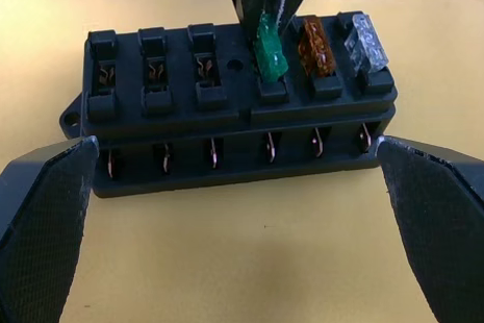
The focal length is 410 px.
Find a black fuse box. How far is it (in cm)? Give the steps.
Location: (176, 103)
Opposite edges: (61, 117), (396, 89)
Apparent span = √((396 - 61)² + (117 - 89)²) = 336 px
True span ≈ 11.5 cm
Depth = focal length · true span / apparent span = 410 · 11.5 / 336 = 14.0 cm
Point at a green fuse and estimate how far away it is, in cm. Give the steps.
Location: (272, 61)
Opposite edges: (260, 22), (277, 79)
Apparent span = √((277 - 260)² + (79 - 22)²) = 59 px
True span ≈ 1.9 cm
Depth = focal length · true span / apparent span = 410 · 1.9 / 59 = 13.2 cm
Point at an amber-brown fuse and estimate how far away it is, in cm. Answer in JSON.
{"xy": [315, 53], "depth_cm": 12.9}
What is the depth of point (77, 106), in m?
0.15
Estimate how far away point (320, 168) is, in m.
0.14
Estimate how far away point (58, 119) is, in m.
0.16
